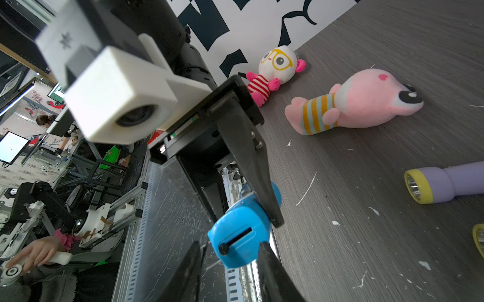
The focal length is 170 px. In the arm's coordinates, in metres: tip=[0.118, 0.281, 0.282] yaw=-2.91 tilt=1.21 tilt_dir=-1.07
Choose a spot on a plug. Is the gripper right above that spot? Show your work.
Plug: at (238, 238)
Spot straight below the gripper: (241, 251)
Offset right in the picture ≈ -0.001 m
Offset up in the picture ≈ 0.006 m
Picture right, in the arm's axes = (cos(yaw), sin(yaw)) = (cos(-2.91), sin(-2.91)) = (-0.973, -0.230)
Picture up, in the arm's axes = (-sin(yaw), cos(yaw)) = (0.230, -0.973)
Move = offset right × picture right + offset up × picture up = -0.001 × (-0.973, -0.230) + 0.006 × (0.230, -0.973) = (0.002, -0.006) m
Goal = tip + move = (0.118, 0.281) + (0.002, -0.006) = (0.120, 0.275) m
Distance to move = √(0.002² + (-0.006)²) = 0.006 m
Lined up (within 0.02 m)? 0.006 < 0.02, so yes
